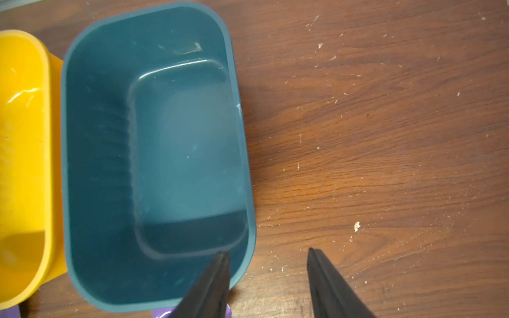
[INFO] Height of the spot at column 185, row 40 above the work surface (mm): 32
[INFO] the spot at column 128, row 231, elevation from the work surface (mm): 16
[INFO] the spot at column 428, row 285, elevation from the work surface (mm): 0
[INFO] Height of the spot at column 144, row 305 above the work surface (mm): 69
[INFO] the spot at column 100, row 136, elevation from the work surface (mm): 40
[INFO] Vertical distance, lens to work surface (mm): 212
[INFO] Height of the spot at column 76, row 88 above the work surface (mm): 60
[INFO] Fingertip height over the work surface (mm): 111
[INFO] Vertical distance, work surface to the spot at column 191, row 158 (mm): 0
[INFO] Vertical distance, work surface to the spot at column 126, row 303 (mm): 67
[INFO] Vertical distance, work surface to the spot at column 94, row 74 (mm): 47
